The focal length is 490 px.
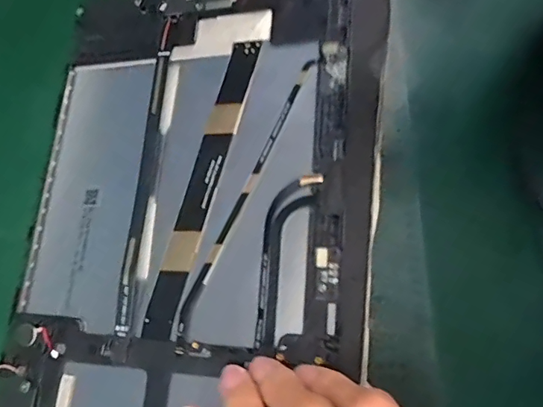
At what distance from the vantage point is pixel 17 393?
0.20 metres

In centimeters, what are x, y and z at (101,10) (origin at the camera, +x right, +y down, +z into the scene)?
(-9.3, -10.6, 26.8)

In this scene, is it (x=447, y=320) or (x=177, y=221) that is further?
(x=447, y=320)

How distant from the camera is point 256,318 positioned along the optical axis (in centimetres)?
19.2

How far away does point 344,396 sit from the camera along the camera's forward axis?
6.06 inches

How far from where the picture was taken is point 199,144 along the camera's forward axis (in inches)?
8.88

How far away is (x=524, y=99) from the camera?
299 mm

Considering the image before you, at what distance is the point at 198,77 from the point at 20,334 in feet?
0.47

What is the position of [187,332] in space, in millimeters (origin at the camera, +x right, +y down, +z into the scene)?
(-34, 52, 196)

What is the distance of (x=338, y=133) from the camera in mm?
211

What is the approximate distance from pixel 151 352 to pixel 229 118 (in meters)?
0.11

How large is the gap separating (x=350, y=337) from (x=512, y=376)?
11.7cm

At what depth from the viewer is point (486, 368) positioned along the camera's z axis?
0.825 ft

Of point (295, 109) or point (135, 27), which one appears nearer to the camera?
point (295, 109)

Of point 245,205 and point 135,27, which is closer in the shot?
point 245,205

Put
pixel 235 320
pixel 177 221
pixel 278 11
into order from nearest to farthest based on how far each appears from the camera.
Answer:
1. pixel 235 320
2. pixel 177 221
3. pixel 278 11

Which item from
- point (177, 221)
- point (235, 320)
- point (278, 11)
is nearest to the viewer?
point (235, 320)

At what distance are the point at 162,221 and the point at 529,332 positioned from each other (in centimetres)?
19.0

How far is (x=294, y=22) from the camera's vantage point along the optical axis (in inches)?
9.23

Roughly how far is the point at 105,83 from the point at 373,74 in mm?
135

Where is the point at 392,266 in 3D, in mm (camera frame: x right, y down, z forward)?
(64, 34, 266)

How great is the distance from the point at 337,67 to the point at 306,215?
0.224 feet

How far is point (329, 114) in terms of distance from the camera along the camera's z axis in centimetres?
21.4
